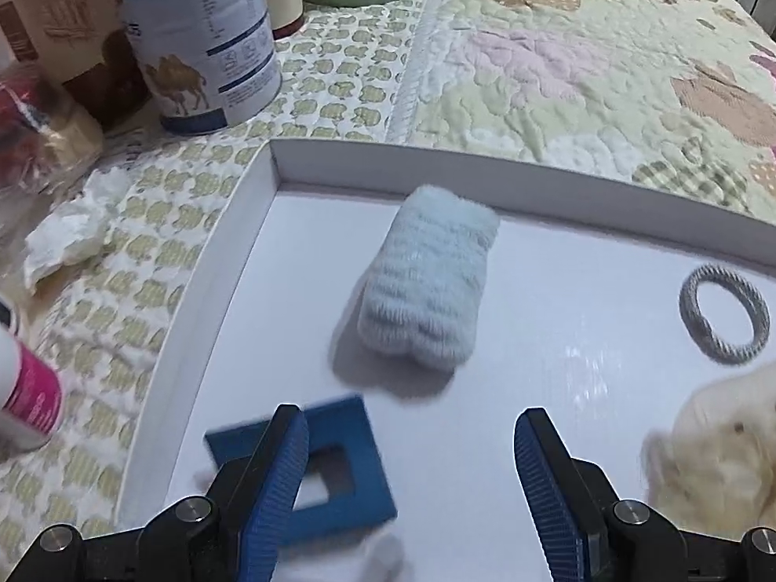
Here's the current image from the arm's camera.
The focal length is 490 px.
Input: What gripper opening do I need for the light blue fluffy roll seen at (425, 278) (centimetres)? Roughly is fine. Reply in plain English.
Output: The width across the light blue fluffy roll seen at (425, 278) works out to 5 centimetres.
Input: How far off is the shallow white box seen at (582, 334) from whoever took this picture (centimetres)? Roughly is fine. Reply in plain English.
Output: In camera coordinates, the shallow white box seen at (582, 334) has a depth of 22 centimetres.
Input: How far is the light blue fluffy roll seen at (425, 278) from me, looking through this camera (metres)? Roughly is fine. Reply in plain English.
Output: In camera coordinates, the light blue fluffy roll seen at (425, 278) has a depth of 0.19 metres.
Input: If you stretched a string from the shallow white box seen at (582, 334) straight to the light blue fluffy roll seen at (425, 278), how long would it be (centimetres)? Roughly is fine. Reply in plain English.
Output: The Euclidean distance from the shallow white box seen at (582, 334) to the light blue fluffy roll seen at (425, 278) measures 9 centimetres.
